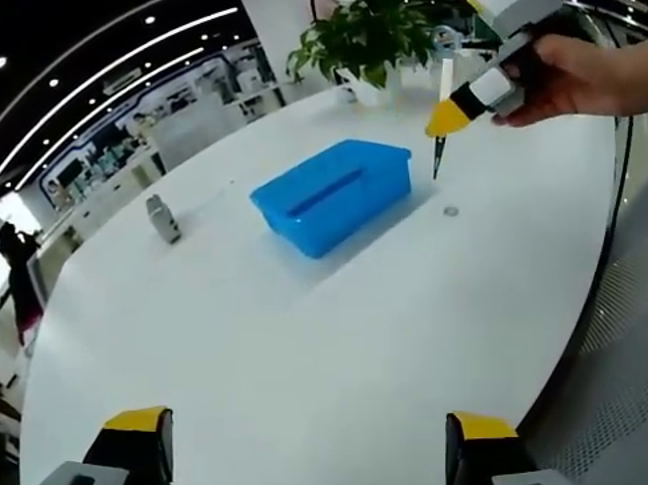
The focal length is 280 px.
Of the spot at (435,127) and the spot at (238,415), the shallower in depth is the spot at (238,415).
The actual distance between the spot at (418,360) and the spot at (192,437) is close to 194 millimeters.
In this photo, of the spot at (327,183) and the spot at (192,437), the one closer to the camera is the spot at (192,437).
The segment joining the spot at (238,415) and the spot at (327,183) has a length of 309 millimeters.
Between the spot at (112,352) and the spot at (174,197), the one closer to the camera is the spot at (112,352).
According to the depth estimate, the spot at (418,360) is 181 millimeters from the camera.
